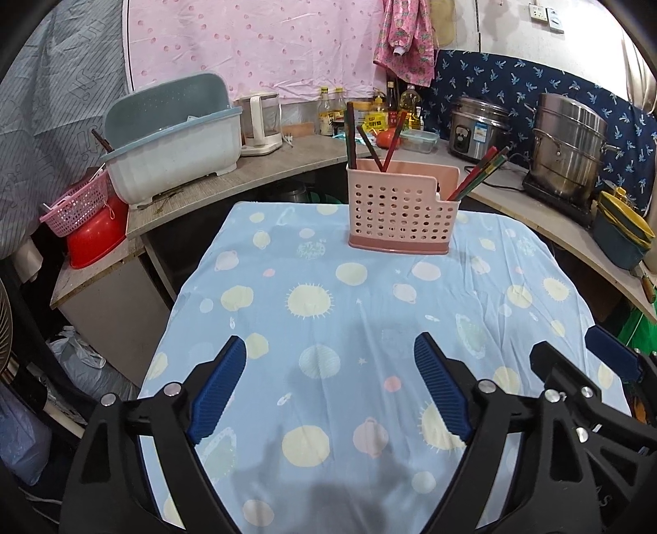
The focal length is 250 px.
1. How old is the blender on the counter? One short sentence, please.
I can't tell its age from a photo.
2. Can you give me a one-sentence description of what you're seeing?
I see a cluttered kitchen area with a table under a patterned blue cloth in the middle, counters holding pots, bottles and tubs behind it, and two black grippers with blue pads in front.
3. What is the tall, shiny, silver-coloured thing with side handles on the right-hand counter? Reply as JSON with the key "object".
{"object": "stainless steel steamer pot"}
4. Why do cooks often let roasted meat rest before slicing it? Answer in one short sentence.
Resting helps the meat hold on to its juices when it is cut.
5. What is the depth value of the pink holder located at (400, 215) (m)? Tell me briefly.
Looks like 0.391 m.
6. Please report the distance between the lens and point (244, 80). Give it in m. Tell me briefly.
Approximately 0.707 m.
